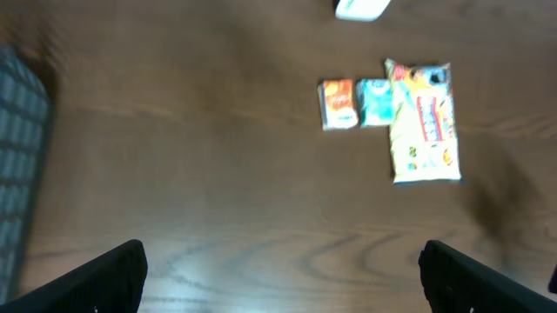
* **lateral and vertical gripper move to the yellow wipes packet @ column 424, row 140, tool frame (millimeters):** right: 235 and down: 107
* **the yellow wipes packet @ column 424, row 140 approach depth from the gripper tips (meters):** 0.356
